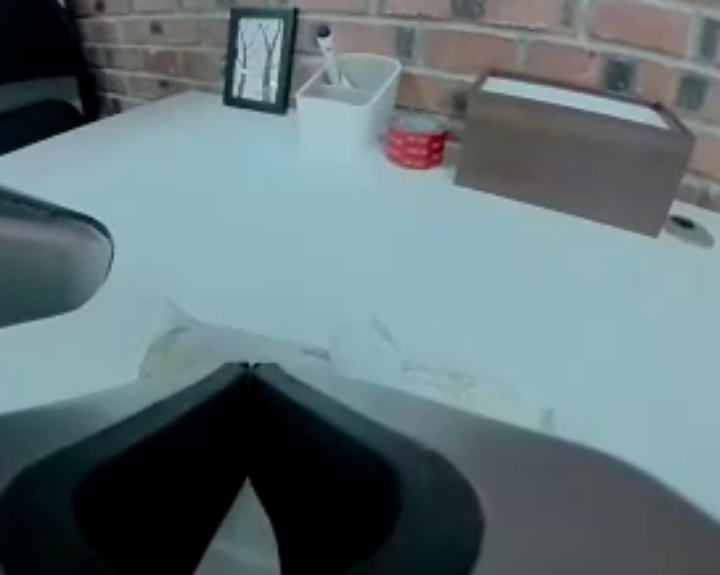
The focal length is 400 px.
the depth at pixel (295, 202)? about 34.7 centimeters
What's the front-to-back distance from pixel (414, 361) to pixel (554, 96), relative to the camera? about 12.2 centimeters
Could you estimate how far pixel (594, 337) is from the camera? about 25.7 centimeters
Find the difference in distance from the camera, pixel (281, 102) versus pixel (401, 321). about 24.6 centimeters
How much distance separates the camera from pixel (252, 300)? about 25.8 centimeters
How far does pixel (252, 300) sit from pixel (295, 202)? about 12.3 centimeters
